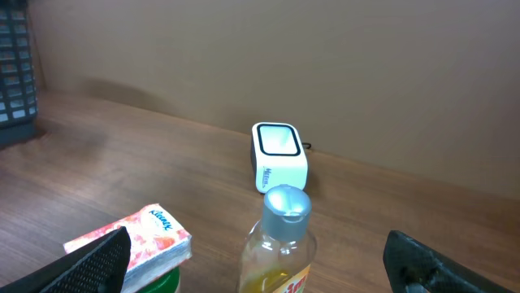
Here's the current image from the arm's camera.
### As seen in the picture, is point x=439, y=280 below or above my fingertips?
Point x=439, y=280 appears below the fingertips in the picture.

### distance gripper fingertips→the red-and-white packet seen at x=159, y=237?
I'd put it at 131 mm.

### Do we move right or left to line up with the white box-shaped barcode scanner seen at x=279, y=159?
I'm going with right.

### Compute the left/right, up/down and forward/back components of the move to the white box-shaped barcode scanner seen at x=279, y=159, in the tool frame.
It's 34 mm to the right, 135 mm down and 324 mm forward.

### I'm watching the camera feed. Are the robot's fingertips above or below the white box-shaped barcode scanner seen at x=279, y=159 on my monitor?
In the image, the robot's fingertips are below the white box-shaped barcode scanner seen at x=279, y=159.

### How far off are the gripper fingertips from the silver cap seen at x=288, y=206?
Something like 75 mm.

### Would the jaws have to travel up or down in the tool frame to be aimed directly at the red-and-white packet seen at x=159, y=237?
In the gripper's own frame, the vertical direction toward the red-and-white packet seen at x=159, y=237 is down.

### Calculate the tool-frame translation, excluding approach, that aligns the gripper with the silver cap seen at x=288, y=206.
To line the gripper up with the silver cap seen at x=288, y=206 in its own frame, it should move 19 mm to the right and 33 mm down.

